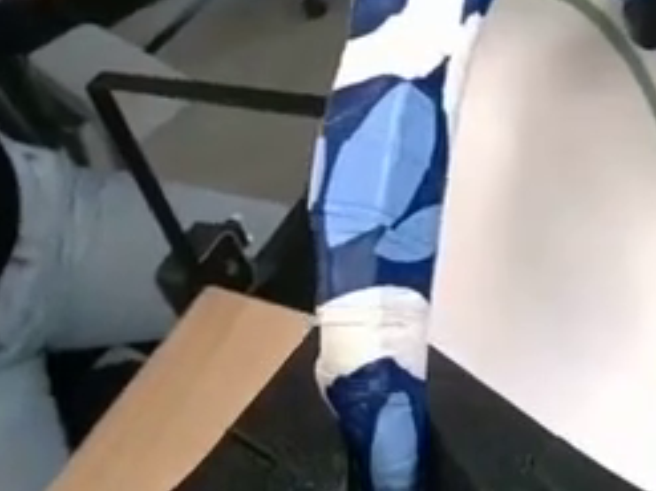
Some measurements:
Which is the more distant of the surface at (59, 309) and the surface at (612, 144)? Format: JSON -> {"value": "surface at (59, 309)"}
Give me the direct distance from the surface at (402, 287) to the surface at (622, 51). In cm, please. Format: JSON -> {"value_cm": 10.8}
i need the depth for the surface at (482, 341)
In cm, please. Format: JSON -> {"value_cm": 14.2}
So how far is the surface at (59, 309) from the surface at (482, 341)? In cm, please. Format: JSON -> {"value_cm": 78.1}
Please identify which of the surface at (402, 287) and the surface at (524, 274) is nearest the camera. Format: JSON -> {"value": "surface at (402, 287)"}
dist the surface at (524, 274) to the surface at (460, 269)? In cm, please. Format: JSON -> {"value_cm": 1.9}
Report the depth value at the surface at (622, 51). In cm, please. Format: JSON -> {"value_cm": 16.8}
How far does the surface at (460, 269) lie from the point of view of this shot? In cm, please. Format: JSON -> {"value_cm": 14.0}
